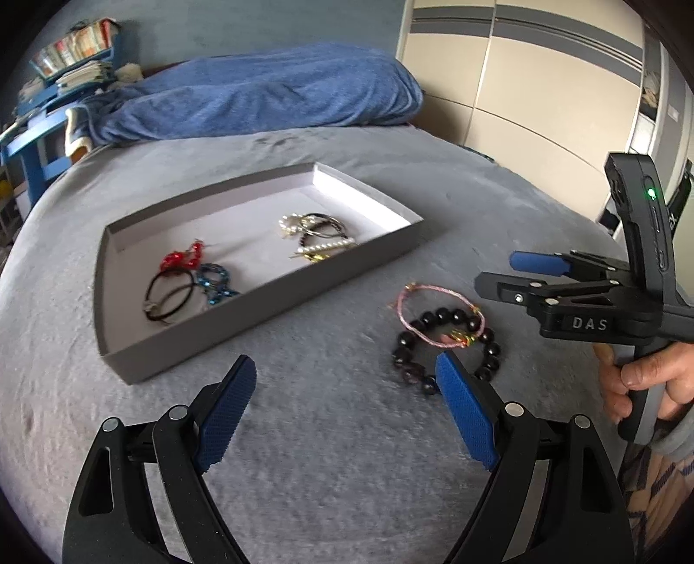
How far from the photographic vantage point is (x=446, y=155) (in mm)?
675

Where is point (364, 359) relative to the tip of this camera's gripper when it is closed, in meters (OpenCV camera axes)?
(0.012, 0.013, 0.044)

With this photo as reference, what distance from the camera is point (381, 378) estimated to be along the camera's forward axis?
164 mm

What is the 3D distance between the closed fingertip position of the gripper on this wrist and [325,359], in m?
0.04

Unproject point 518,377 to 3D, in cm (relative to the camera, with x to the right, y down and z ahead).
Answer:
(13.3, 7.0, 16.8)

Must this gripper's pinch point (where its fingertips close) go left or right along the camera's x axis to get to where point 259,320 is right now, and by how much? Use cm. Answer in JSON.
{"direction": "left", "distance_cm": 6.1}

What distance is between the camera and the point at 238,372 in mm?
94

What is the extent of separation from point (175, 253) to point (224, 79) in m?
1.00

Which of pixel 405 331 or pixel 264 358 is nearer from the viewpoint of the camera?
pixel 264 358

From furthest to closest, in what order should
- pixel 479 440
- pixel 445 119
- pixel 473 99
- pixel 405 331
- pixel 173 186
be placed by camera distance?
1. pixel 445 119
2. pixel 473 99
3. pixel 173 186
4. pixel 405 331
5. pixel 479 440

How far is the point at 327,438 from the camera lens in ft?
0.43

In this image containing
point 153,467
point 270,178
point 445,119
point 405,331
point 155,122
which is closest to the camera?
point 153,467

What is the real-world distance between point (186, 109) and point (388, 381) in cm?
99.0

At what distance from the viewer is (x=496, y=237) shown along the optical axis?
0.33 meters

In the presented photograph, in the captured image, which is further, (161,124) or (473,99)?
(473,99)

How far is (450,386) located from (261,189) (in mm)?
315

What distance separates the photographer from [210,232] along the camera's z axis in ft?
0.85

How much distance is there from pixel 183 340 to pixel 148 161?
60.2 centimetres

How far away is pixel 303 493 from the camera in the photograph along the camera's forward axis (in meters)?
0.11

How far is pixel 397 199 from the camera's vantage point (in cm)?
37.5

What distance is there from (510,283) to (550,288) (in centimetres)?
3.1

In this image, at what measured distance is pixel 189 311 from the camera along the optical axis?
0.590 feet

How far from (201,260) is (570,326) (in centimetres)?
28.2

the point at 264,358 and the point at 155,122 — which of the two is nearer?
the point at 264,358

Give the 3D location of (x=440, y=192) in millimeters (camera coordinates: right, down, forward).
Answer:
(163, -165, 427)

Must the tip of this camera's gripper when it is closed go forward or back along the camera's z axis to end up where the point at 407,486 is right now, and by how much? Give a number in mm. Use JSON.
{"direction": "back", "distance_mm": 19}

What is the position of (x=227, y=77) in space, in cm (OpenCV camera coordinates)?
(-47.4, -82.6, 73.2)
